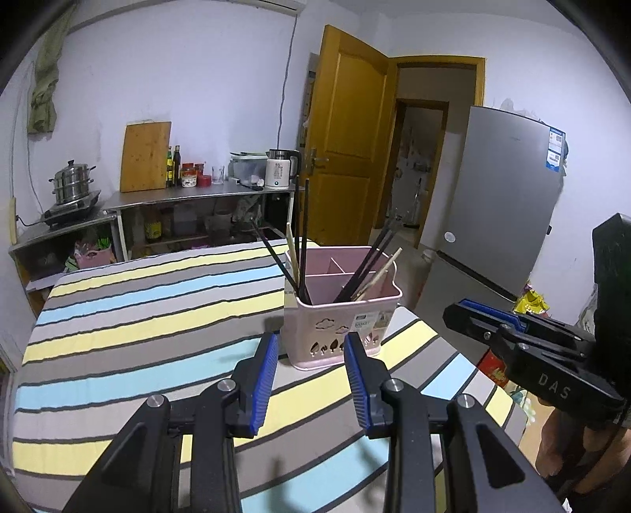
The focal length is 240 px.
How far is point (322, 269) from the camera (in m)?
0.36
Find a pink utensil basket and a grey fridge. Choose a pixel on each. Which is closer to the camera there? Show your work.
Pink utensil basket: pixel (314, 330), depth: about 29.4 cm
Grey fridge: pixel (507, 191), depth: about 73.6 cm
Compare the depths: 29.4 < 73.6
Answer: pink utensil basket
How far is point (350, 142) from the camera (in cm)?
157.4
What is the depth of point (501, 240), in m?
0.81
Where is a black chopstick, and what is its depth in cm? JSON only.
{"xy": [294, 285], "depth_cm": 27.9}
